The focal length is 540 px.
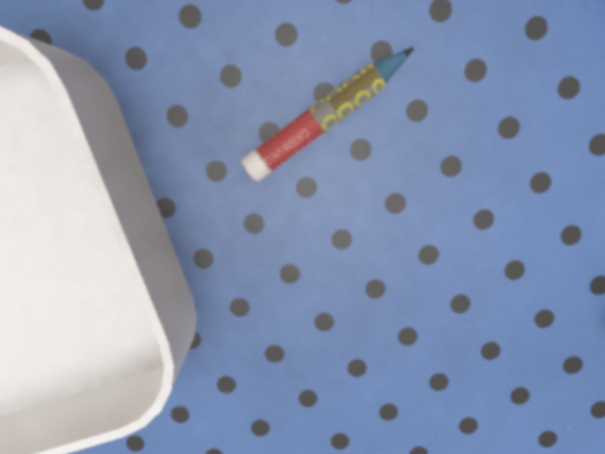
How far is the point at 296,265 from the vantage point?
27.8 cm

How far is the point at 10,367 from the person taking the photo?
0.916 ft

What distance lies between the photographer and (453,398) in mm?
294

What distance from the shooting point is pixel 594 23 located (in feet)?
0.866

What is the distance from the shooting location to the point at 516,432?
29.9 centimetres

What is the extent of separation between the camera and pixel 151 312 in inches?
8.48

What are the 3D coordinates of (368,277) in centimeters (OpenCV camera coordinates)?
(3.4, 2.6, 28.1)

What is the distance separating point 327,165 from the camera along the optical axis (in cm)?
27.0

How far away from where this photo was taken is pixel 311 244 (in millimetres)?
277

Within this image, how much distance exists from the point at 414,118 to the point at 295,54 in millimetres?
65

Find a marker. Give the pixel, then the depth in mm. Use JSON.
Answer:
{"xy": [322, 115], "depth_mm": 253}

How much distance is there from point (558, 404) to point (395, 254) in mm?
126

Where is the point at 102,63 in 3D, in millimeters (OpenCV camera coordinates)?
(-95, -77, 258)
